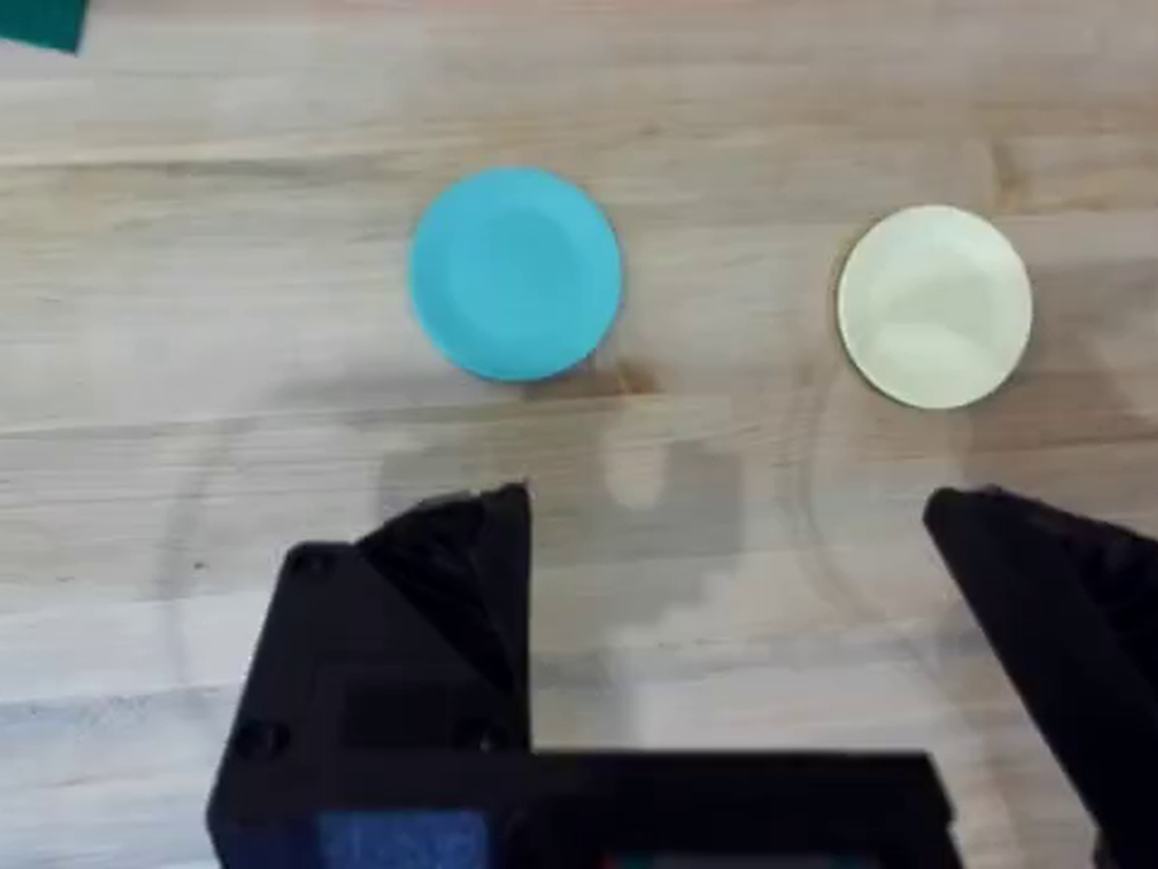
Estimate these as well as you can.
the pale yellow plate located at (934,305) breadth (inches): 4.6
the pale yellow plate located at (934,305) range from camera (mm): 500
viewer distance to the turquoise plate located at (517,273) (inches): 18.7
